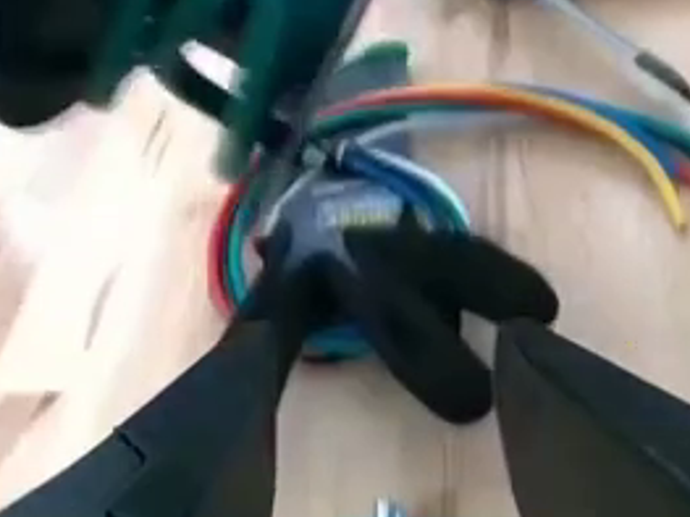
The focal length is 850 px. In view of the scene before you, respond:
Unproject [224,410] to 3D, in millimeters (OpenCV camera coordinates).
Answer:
(-11, 14, 78)

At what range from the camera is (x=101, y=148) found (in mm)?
450

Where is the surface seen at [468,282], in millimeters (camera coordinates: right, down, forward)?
(38, 7, 270)

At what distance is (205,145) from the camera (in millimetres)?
425

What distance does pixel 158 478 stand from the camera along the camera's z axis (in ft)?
0.214

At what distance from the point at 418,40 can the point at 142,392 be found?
23.4 centimetres

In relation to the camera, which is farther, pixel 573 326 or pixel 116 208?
pixel 116 208

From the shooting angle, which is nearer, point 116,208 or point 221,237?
point 221,237

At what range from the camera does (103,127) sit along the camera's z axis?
0.464m

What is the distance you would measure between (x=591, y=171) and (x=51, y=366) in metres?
0.232

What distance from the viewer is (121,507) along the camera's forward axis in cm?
6.1

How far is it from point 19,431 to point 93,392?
3.1cm

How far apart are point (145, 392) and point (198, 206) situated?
0.104 meters

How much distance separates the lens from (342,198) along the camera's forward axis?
1.117ft

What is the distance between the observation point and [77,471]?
0.067 m

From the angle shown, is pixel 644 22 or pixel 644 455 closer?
pixel 644 455

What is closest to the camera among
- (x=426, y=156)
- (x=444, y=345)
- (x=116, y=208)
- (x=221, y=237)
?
(x=444, y=345)

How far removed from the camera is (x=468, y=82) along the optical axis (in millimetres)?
405

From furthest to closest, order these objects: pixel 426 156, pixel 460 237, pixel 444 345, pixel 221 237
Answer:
1. pixel 426 156
2. pixel 221 237
3. pixel 460 237
4. pixel 444 345

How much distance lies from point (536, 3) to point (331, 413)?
255mm

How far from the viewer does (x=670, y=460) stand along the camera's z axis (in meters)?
0.071

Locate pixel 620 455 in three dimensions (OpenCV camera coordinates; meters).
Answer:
(0.023, 0.016, 0.074)

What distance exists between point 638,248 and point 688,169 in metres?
0.042
